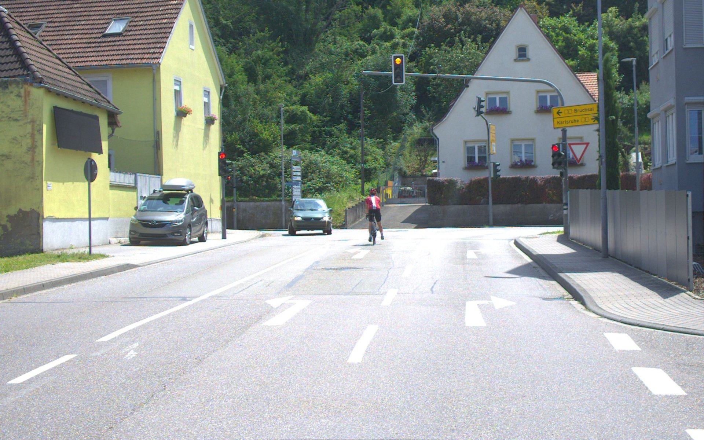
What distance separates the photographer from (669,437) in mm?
8019

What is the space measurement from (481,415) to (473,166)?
2392 inches

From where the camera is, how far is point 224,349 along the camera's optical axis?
12773 mm

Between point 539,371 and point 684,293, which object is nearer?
point 539,371

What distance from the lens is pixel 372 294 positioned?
20090mm

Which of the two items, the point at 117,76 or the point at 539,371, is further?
the point at 117,76

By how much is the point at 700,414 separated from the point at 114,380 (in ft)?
15.8

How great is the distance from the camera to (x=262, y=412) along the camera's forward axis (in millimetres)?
8984

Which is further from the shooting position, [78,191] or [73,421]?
[78,191]

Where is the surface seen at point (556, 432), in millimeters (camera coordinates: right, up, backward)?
(1368, -1431, -8328)

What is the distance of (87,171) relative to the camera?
35926 mm

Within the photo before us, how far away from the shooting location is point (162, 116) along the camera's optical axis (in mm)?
44577

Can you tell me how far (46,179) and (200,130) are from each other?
14.3m

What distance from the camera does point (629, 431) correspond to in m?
8.30

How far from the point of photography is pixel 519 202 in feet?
209

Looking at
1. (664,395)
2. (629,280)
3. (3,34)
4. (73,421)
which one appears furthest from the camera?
(3,34)

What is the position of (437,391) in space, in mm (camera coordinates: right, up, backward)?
(696, -1389, -9972)

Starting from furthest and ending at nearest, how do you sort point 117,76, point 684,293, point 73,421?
point 117,76 → point 684,293 → point 73,421

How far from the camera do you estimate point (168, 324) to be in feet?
50.3

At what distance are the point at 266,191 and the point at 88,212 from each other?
3228 cm

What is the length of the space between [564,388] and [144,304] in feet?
31.9

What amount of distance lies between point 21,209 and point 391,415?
26.8 m

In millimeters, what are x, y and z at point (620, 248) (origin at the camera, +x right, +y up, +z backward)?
(5785, -694, -26842)
